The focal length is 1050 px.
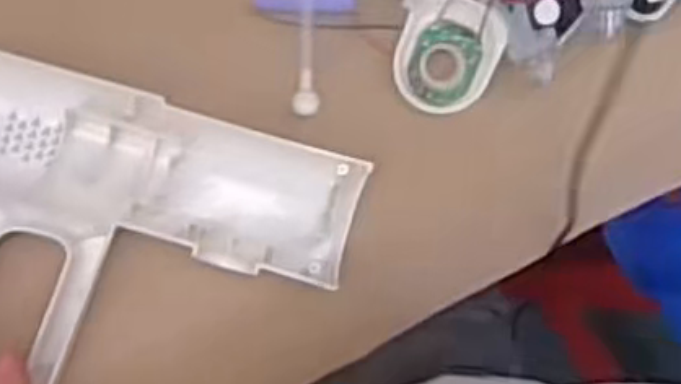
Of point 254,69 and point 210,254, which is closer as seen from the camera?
point 210,254

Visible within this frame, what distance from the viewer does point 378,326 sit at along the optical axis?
563 millimetres

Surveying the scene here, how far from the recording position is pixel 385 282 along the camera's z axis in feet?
1.83

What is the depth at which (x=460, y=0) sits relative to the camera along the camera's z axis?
0.52 metres

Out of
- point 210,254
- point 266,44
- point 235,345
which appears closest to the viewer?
point 210,254

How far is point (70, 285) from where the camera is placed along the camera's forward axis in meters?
0.48

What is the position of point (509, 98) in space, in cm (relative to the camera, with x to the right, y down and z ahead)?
(8.4, -4.7, 53.4)

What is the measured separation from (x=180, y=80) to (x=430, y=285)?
7.30 inches

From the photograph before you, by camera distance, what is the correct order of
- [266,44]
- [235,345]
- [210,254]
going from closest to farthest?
[210,254], [235,345], [266,44]

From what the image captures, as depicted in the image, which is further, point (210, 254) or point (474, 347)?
point (474, 347)

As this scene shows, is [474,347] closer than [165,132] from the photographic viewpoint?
No

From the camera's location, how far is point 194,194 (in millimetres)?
510

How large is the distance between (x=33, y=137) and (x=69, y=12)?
0.08 meters

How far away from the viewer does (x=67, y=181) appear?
20.03 inches

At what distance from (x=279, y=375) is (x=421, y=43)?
18.8cm

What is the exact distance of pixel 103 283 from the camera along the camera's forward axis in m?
0.51

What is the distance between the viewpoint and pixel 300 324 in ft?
1.82

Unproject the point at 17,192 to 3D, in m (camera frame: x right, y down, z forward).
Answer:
(-0.156, 0.000, 0.501)

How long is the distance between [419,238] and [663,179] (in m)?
0.14

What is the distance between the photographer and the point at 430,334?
66.9cm

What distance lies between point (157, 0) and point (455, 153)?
7.38 inches

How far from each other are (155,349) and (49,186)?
98 mm

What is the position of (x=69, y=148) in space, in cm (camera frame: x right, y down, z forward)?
(-13.3, -2.1, 51.1)
